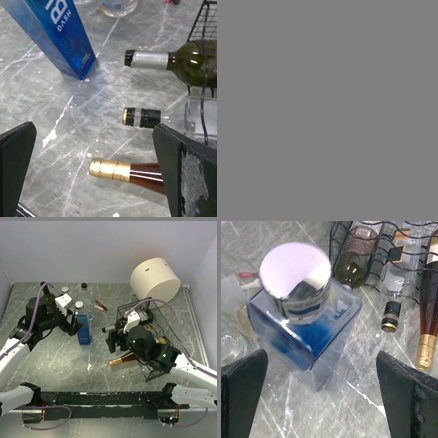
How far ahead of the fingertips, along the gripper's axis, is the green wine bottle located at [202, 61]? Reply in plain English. 16.0 cm.
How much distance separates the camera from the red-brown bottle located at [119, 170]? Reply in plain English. It's about 29.9 cm away.
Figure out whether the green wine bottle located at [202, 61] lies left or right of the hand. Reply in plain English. I'm going with right.
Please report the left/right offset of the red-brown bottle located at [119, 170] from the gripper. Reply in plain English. 3.2 cm to the right, more or less.
